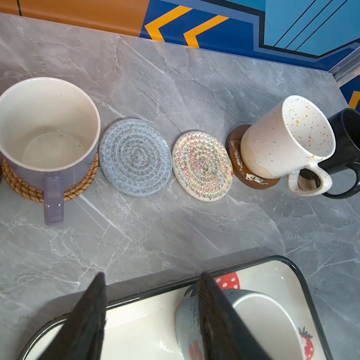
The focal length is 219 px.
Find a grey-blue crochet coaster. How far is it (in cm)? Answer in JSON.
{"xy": [134, 156], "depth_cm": 30.2}
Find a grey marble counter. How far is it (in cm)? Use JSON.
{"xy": [187, 226], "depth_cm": 29.6}
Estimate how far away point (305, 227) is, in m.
0.366
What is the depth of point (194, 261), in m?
0.283
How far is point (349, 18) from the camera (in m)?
0.484
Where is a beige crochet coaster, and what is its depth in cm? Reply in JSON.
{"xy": [202, 165], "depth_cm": 33.4}
